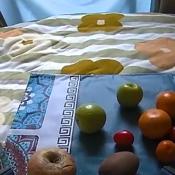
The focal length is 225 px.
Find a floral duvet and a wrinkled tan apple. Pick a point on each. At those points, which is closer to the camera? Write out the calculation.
Floral duvet: at (61, 45), depth ≈ 110.7 cm
Wrinkled tan apple: at (52, 170), depth ≈ 29.1 cm
Compare the depths: 29.1 < 110.7
Answer: wrinkled tan apple
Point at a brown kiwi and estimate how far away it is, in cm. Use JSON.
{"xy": [118, 168], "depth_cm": 31.5}
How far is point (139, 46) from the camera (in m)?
1.011
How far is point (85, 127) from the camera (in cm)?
39.3
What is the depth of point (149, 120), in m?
0.371
